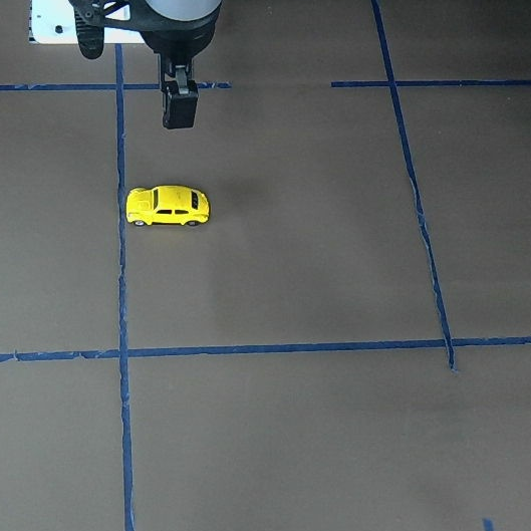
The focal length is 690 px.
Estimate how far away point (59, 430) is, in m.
0.791
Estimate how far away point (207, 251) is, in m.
0.892
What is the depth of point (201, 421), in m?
0.806
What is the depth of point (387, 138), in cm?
97.8
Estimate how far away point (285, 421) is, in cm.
80.9
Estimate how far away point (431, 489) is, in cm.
78.3
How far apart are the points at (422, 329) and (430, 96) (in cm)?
36.6
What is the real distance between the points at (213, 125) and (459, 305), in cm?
40.5
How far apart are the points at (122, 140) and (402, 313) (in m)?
0.437
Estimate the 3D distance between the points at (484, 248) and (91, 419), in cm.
55.6
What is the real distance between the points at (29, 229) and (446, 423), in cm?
56.3
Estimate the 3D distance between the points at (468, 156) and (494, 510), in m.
0.475
